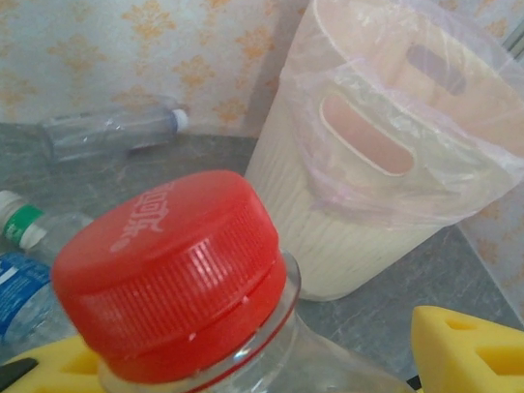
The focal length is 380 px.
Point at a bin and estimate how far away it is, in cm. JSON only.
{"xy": [300, 218], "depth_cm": 38.3}
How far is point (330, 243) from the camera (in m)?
0.386
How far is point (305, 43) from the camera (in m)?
0.318
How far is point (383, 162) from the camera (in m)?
0.308
